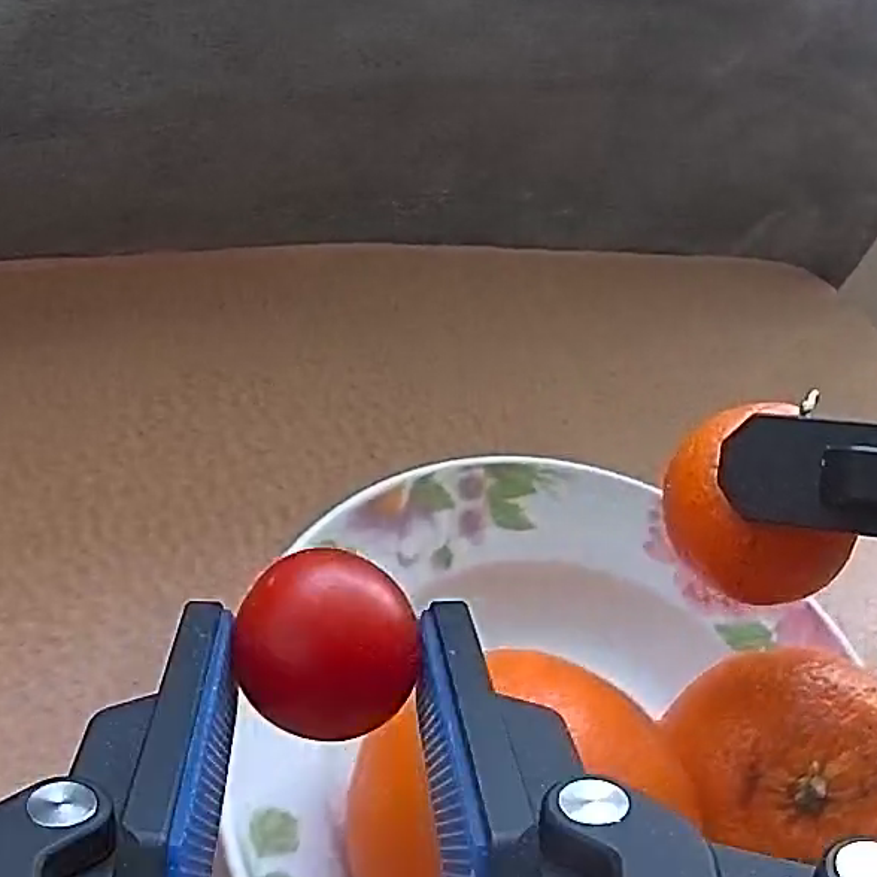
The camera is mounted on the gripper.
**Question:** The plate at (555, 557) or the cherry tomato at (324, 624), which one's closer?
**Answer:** the cherry tomato

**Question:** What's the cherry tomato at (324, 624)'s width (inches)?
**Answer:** 0.9 in

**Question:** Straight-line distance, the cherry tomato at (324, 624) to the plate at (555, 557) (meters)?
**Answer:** 0.143 m

